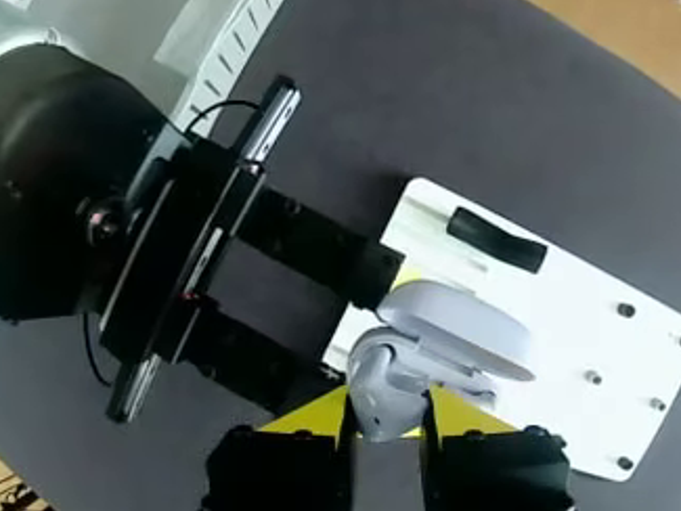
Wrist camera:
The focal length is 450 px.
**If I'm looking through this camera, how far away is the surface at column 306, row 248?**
14.1 centimeters

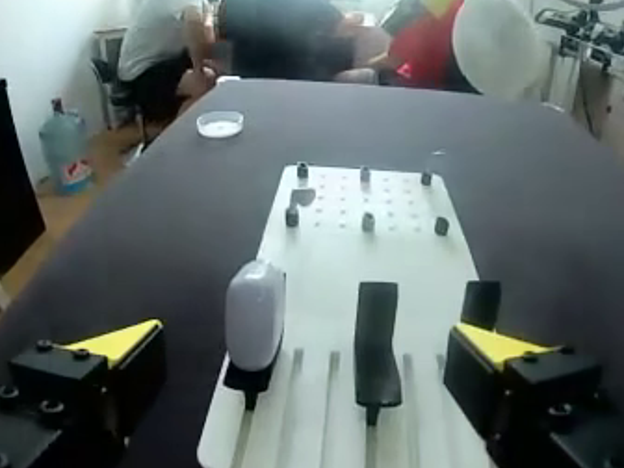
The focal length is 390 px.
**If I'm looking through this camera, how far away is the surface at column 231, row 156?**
42.4 centimeters

